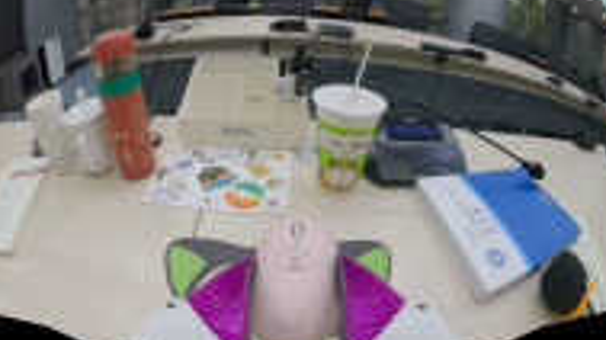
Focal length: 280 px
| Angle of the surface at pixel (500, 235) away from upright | 88° |
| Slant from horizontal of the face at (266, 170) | 1° |
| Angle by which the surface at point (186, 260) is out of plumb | 89° |
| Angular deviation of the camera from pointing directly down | 53° |
